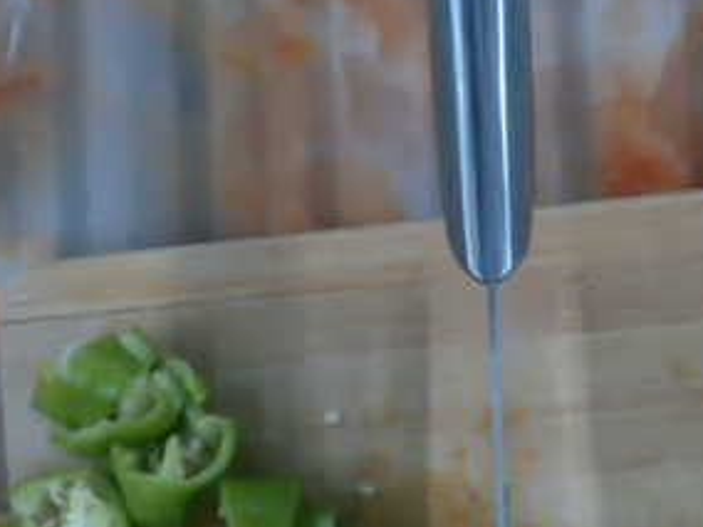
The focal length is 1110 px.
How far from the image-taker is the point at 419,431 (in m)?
0.330

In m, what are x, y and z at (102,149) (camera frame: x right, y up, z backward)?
(-0.079, 0.036, -0.375)

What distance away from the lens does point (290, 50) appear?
364 mm

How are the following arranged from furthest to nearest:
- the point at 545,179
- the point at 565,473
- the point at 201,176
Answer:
the point at 201,176 → the point at 545,179 → the point at 565,473

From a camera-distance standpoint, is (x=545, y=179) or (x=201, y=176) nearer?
(x=545, y=179)

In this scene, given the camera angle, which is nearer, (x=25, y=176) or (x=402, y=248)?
(x=402, y=248)

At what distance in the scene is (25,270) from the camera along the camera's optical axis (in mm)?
359

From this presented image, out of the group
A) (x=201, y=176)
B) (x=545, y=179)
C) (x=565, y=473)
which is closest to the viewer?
(x=565, y=473)

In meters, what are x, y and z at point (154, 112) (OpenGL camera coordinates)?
(-0.062, 0.048, -0.372)

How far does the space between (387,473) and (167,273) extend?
9.0 centimetres

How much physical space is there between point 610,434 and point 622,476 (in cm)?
1.3

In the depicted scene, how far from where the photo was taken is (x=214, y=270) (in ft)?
1.137

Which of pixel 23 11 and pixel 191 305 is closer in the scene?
pixel 191 305

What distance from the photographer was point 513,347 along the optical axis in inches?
12.83

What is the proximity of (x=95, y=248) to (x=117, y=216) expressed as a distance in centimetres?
1.2

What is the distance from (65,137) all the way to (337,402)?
0.126 m

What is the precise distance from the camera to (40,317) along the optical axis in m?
0.356

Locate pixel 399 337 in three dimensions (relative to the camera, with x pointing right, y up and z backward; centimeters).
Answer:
(1.4, -2.2, -33.3)

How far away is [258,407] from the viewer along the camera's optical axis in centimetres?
34.0

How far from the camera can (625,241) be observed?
322mm

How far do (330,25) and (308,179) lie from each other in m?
0.050

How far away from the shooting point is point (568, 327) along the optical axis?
0.323m

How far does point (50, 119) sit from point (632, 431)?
21.0 centimetres
